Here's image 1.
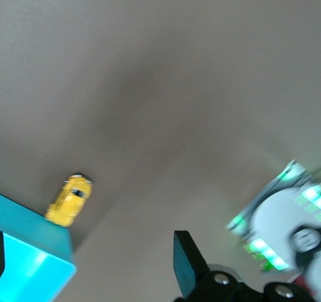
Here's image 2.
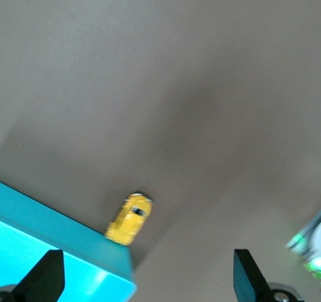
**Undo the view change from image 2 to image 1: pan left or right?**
left

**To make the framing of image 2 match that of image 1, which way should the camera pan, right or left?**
right

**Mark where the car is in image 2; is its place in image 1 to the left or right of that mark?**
left

